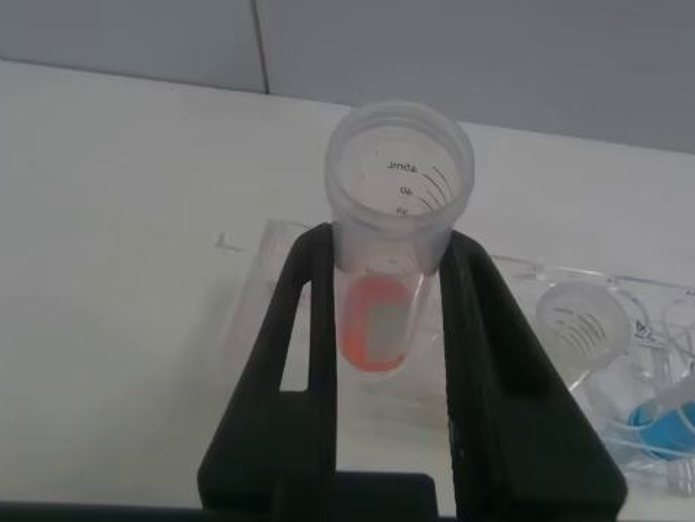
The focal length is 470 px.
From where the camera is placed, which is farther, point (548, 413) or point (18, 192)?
point (18, 192)

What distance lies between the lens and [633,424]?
23.8cm

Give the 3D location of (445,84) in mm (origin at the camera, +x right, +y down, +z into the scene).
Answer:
(75, -136, 364)

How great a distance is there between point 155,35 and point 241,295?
23.2 cm

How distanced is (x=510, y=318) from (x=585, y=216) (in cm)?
28.2

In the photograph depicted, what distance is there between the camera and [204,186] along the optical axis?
13.69 inches

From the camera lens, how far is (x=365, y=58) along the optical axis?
0.358 metres

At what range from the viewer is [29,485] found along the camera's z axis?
0.783 ft

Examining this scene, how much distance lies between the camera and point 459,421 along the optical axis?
8.8 cm

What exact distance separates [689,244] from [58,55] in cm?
52.3

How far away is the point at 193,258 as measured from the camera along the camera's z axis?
31.3 cm

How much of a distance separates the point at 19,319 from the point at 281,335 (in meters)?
0.274

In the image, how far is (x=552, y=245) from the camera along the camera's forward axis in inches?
12.64

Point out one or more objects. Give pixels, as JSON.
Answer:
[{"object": "small clear plastic tube", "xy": [385, 231]}]

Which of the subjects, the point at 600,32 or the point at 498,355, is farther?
the point at 600,32

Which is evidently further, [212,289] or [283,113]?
[283,113]

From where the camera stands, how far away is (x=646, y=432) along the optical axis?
0.752 feet

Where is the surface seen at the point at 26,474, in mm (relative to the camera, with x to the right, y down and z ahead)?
(-167, 111, 241)
